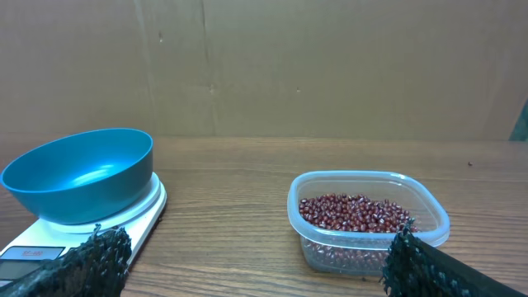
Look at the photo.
(1) In a straight line, how far is the white scale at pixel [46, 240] from the fingertips?
Solution: 34.8 centimetres
(2) How much do the fingers need to go left or right to get in line with the blue bowl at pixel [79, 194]?
Solution: left: 19.5 centimetres
(3) What forward advance puts the fingertips level with the blue bowl?
Solution: 16.3 centimetres
